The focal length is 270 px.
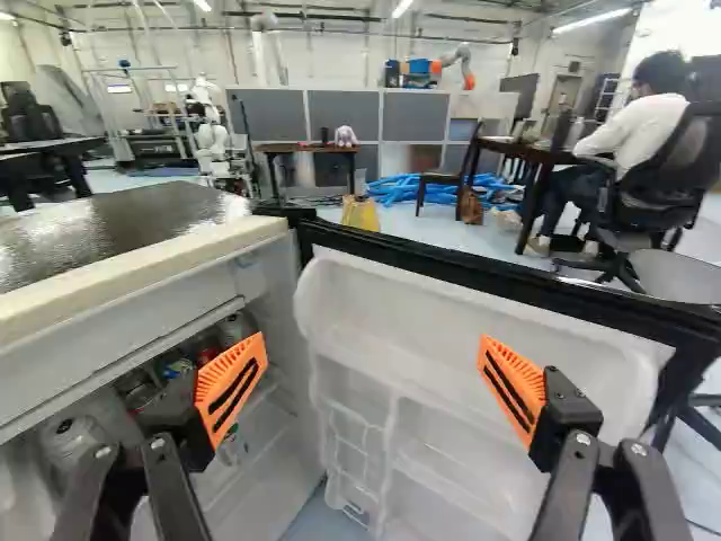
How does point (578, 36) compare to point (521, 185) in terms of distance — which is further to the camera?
point (578, 36)

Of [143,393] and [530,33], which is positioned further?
[530,33]

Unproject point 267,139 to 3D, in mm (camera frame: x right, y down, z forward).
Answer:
(-1187, -1631, 3058)

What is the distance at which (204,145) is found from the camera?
2.484 m

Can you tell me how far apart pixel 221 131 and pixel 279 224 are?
105.94 inches

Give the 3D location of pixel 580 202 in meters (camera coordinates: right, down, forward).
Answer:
(1.299, -0.494, 1.651)

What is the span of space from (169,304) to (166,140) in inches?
248.49

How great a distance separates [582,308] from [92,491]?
33.2 centimetres

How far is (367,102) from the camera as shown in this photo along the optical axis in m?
3.082

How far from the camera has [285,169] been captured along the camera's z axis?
3.306 meters

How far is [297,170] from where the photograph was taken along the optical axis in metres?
3.291

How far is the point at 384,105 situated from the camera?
10.242ft

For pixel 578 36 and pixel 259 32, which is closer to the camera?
pixel 259 32

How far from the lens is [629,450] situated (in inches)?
3.87

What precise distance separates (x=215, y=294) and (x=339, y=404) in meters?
0.277

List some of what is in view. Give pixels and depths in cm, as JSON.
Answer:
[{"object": "fridge", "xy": [141, 269], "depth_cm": 25.9}, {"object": "open door", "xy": [451, 331], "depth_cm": 33.5}]

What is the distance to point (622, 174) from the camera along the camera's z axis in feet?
4.464

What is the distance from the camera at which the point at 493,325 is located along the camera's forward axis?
0.302m
